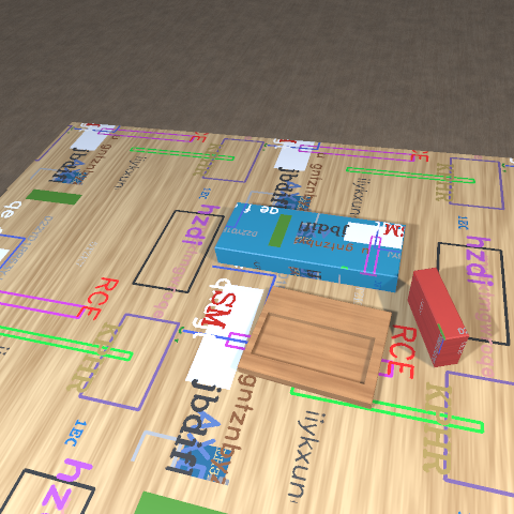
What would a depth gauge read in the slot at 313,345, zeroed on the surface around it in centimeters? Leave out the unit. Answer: 0.4
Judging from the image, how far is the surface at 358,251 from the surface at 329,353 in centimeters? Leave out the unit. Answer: 9.3
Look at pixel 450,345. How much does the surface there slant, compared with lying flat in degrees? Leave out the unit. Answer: 90
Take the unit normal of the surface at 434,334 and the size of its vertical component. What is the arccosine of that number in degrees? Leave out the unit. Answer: 90
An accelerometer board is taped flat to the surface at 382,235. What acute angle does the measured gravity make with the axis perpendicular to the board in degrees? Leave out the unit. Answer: 0
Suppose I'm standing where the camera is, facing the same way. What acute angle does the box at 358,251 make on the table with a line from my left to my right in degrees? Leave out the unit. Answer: 18
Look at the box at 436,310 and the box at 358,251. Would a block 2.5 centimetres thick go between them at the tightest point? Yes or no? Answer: No.
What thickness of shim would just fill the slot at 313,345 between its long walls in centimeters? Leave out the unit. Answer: 3.9
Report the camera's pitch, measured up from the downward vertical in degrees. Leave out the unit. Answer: 43
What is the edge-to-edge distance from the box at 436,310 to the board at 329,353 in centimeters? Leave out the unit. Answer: 1.8
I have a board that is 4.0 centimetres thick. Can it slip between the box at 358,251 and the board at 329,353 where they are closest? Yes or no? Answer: No.
